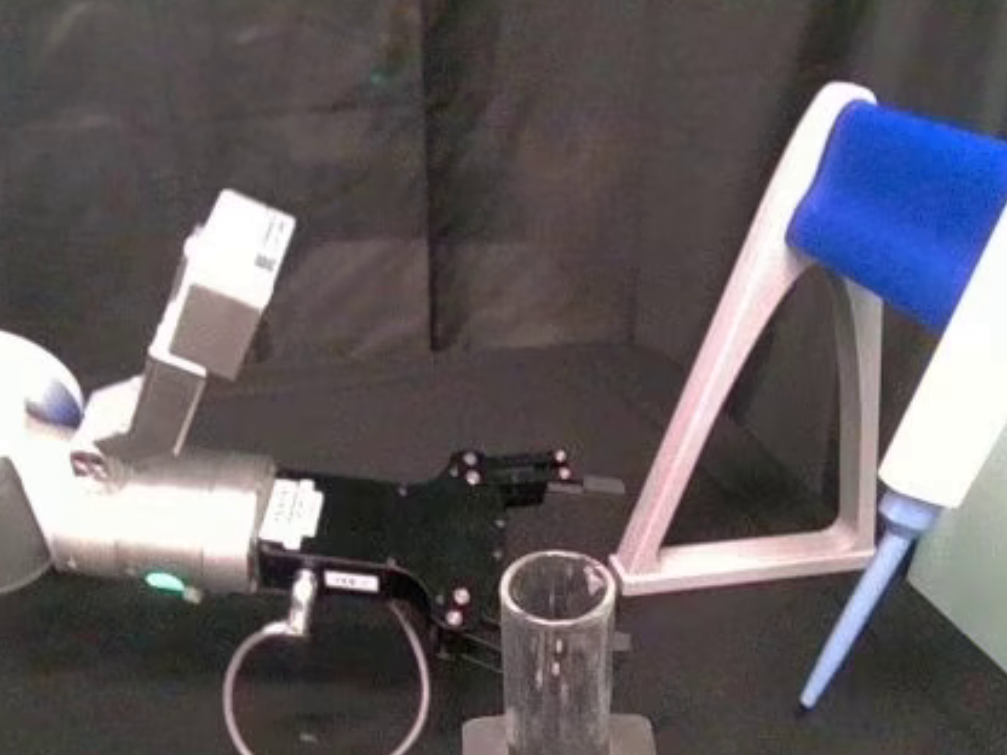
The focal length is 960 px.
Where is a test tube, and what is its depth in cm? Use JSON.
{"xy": [560, 596], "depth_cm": 13.9}
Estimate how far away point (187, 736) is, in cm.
43.0
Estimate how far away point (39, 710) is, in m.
0.44
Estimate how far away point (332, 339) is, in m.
0.80
